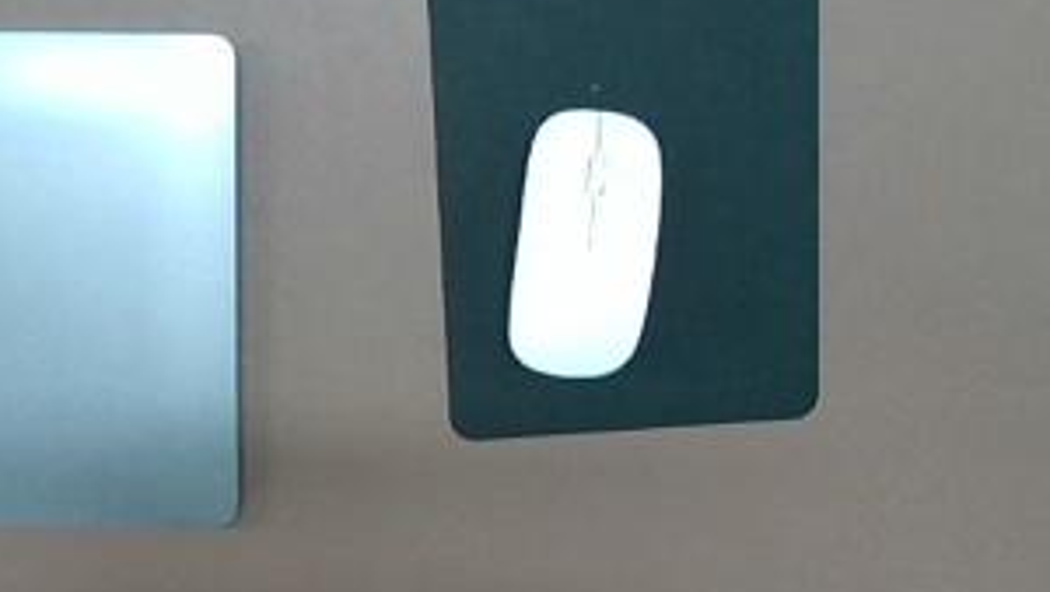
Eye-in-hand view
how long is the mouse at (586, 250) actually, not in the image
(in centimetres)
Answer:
11.4 cm
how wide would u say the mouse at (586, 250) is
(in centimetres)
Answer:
5.9 cm
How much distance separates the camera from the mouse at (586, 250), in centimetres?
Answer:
58.6 cm
